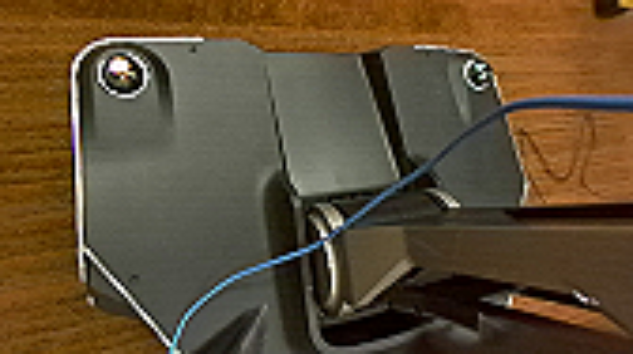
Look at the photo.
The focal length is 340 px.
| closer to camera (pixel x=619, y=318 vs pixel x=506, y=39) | pixel x=619, y=318 |
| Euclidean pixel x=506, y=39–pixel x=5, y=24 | 117.2 cm |
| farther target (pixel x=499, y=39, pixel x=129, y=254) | pixel x=499, y=39 |
